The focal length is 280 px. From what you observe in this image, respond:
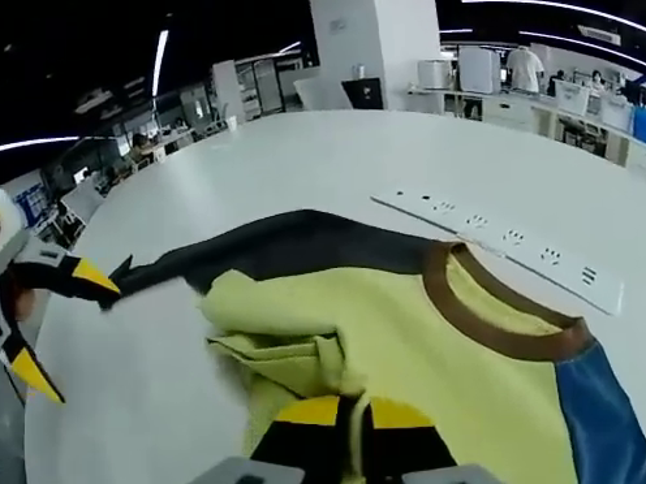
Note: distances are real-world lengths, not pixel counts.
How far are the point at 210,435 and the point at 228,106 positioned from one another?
6440 mm

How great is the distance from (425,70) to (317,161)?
6.996ft

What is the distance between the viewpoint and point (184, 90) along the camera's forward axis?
479.4 centimetres

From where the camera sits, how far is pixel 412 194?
1.055 feet

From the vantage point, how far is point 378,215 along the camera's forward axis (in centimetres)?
29.5

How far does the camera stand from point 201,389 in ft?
0.497

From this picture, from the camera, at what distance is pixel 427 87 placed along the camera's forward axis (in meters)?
2.000

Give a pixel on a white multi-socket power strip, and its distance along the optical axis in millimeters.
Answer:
(494, 237), 225 millimeters

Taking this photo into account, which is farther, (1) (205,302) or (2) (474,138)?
(2) (474,138)

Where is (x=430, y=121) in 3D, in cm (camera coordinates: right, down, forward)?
(30.2, -36.0, 70.3)

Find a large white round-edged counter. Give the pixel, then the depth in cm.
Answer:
(349, 155), 50.4 cm

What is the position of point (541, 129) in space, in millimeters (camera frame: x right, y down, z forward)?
(1720, -986, 1571)

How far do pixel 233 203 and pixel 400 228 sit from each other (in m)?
0.267

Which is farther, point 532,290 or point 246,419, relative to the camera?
point 532,290

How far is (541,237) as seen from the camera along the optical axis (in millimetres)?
211

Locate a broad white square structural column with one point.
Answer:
[370, 16]

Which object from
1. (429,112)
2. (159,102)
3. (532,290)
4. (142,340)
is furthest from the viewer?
(159,102)

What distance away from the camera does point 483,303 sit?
16.2 centimetres

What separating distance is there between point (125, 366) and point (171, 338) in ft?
0.186

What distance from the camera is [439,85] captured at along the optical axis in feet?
6.281
